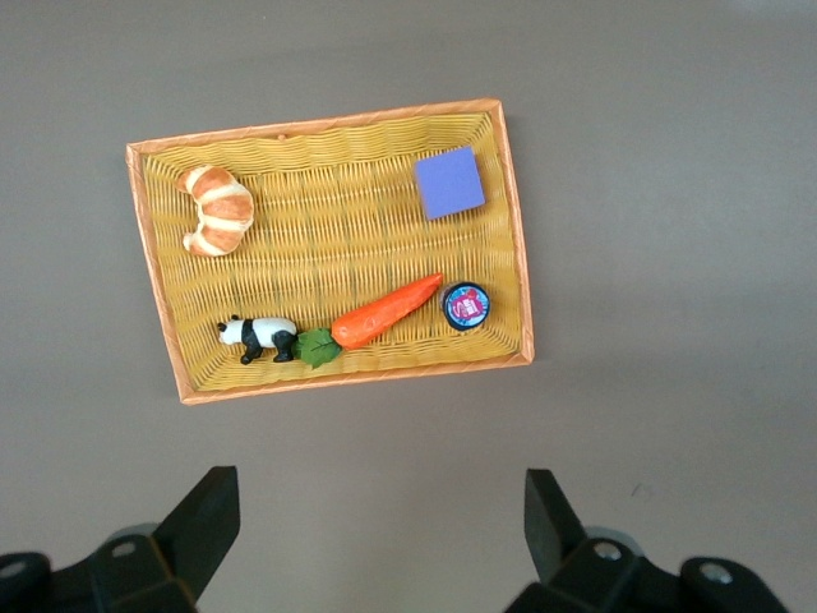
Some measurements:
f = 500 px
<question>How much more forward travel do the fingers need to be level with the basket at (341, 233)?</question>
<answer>0.424 metres</answer>
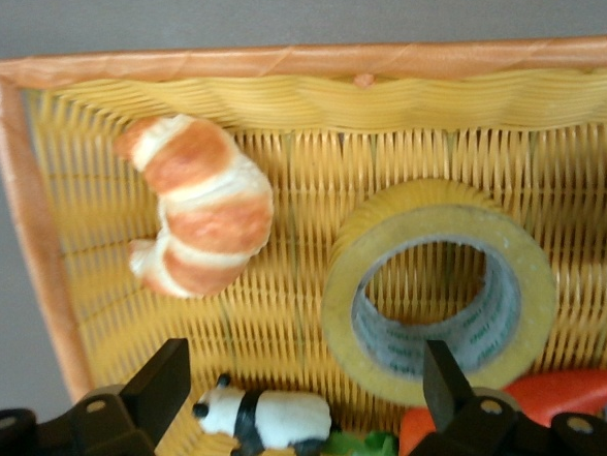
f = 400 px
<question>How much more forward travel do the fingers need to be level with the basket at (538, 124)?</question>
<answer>0.044 metres</answer>
